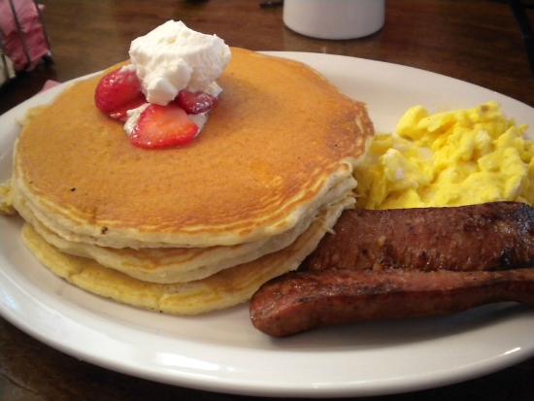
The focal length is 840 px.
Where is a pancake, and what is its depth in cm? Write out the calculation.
Pixel: (202, 177)
Opposite edges: (18, 191), (371, 133)
Span in the image = sqrt((371 - 18)^2 + (191 - 133)^2) = 358 px
Physical span: about 15.1 cm
Distance = focal length * physical span / span in the image = 840 * 15.1 / 358 = 35.4 cm
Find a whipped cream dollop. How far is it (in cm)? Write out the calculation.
Pixel: (177, 61)
Opposite edges: (133, 67), (230, 52)
Span in the image = sqrt((230 - 133)^2 + (67 - 52)^2) = 98 px
Physical span: about 4.3 cm
Distance = focal length * physical span / span in the image = 840 * 4.3 / 98 = 36.9 cm
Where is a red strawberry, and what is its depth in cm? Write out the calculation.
Pixel: (163, 127)
Opposite edges: (132, 132), (195, 124)
Span in the image = sqrt((195 - 132)^2 + (132 - 124)^2) = 64 px
Physical span: about 2.8 cm
Distance = focal length * physical span / span in the image = 840 * 2.8 / 64 = 36.8 cm
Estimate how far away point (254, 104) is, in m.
0.391
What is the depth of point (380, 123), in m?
0.439
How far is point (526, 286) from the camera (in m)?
0.305
